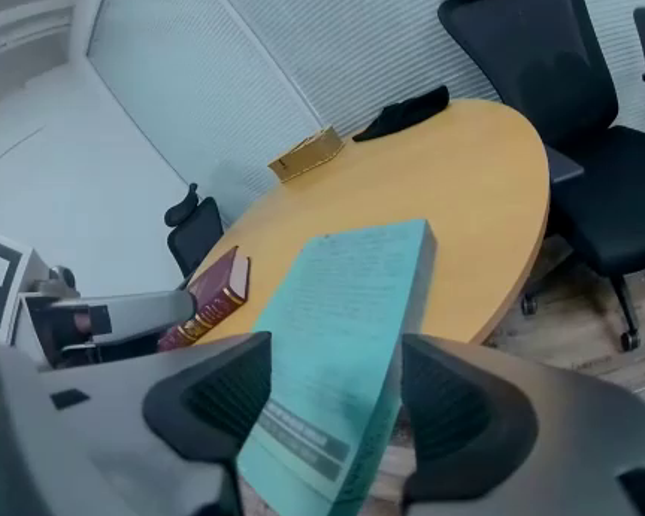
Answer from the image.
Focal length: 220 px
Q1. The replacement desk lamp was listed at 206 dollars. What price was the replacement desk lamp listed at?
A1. 206 dollars

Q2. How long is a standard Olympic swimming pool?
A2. 50 metres

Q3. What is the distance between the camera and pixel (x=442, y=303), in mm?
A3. 170

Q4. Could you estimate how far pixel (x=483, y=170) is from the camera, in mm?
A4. 230

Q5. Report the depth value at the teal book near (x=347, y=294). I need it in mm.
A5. 203

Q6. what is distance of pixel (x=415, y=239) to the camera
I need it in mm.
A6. 192

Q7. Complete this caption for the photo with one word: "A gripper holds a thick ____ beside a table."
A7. Book

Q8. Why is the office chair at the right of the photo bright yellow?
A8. The office chair at the right isn't yellow; it's black.

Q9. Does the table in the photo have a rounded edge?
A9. Yes, the table has a rounded edge.

